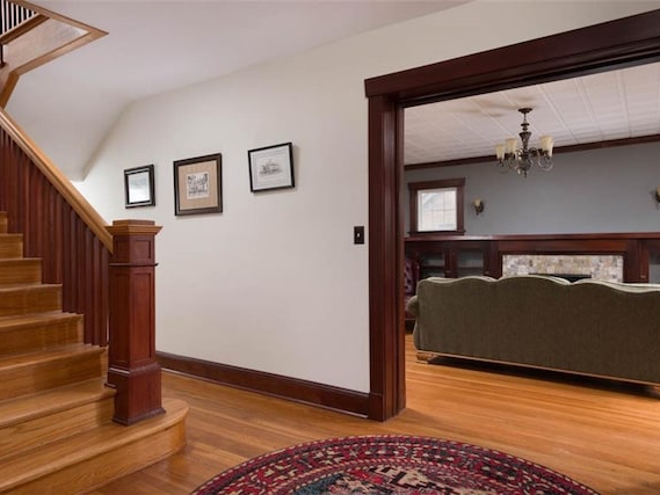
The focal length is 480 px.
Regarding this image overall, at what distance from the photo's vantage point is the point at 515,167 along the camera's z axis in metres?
6.08

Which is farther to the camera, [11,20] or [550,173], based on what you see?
[550,173]

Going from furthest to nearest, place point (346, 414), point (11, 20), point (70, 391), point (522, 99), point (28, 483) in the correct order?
point (522, 99) > point (11, 20) > point (346, 414) > point (70, 391) > point (28, 483)

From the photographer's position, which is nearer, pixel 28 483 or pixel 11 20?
pixel 28 483

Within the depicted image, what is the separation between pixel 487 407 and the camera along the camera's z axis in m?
3.05

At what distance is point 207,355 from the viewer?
3.70 m

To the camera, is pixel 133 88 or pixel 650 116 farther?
pixel 650 116

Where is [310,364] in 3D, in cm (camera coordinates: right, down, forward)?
(-13, 76, 313)

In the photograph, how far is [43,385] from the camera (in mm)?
2314

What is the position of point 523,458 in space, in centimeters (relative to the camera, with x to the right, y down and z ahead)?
(92, 100, 228)

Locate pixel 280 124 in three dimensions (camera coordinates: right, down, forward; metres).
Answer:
(-0.34, -0.83, 3.26)

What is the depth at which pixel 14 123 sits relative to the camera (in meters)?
2.96

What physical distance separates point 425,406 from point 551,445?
31.8 inches

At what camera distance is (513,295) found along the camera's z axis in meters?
3.72

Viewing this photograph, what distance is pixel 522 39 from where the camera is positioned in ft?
7.77

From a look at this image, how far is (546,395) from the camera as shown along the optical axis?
10.8 ft

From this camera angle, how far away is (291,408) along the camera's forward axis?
118 inches

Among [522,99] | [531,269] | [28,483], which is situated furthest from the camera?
[531,269]

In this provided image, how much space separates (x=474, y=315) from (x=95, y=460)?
2886 millimetres

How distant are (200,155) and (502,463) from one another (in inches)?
114

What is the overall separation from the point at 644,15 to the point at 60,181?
2917 millimetres

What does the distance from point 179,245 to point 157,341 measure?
0.87 metres

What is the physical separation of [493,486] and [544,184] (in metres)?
5.71
